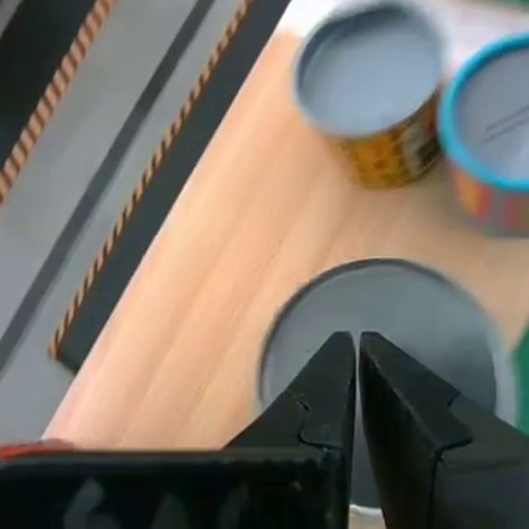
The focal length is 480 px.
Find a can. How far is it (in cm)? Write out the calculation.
Pixel: (369, 59)
Edges: (294, 94), (437, 94)
Span in pixels = 437 - 294 = 143 px
Real span: about 5.8 cm
Distance = focal length * real span / span in pixels = 480 * 5.8 / 143 = 19.5 cm
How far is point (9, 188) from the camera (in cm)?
173.0
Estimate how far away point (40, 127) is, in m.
1.747
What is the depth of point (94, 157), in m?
1.635
